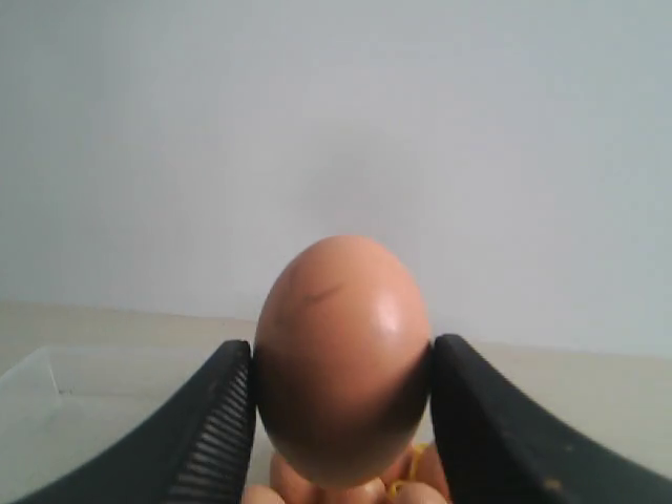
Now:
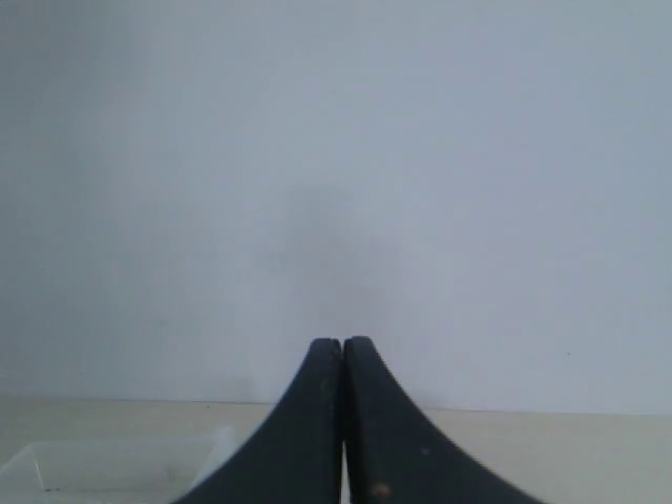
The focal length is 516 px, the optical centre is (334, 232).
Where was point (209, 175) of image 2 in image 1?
[233, 87]
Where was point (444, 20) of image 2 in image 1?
out of view
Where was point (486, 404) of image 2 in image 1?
[510, 345]
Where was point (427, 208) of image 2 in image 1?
[468, 133]
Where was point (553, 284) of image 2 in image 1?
[599, 223]
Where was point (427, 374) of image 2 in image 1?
[452, 310]
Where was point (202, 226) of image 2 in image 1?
[224, 143]
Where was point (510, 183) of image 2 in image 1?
[564, 108]
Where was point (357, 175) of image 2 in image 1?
[394, 94]
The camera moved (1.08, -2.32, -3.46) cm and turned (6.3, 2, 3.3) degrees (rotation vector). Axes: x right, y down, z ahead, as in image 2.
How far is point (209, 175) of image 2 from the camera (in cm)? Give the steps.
Same point in image 1: (233, 87)
Lens distortion: small
Corrected for the turn = (233, 87) rotated by (-6.3, -2, -3.3) degrees = (210, 152)
Disparity in y = 152 - 175 = -23 px
Pixels from centre = 152 - 232 = -80 px
Depth = (focal length * move down - pixels from centre * move ahead) / disparity = (516 * (-2.32) - (-80) * (-3.46)) / (-23) = (-1197.12 - 276.8) / (-23) = -1473.92 / (-23) = 64.1 cm
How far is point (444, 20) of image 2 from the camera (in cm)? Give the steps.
Same point in image 1: out of view, so can't triangulate
Depth by eye: about 53.9 cm
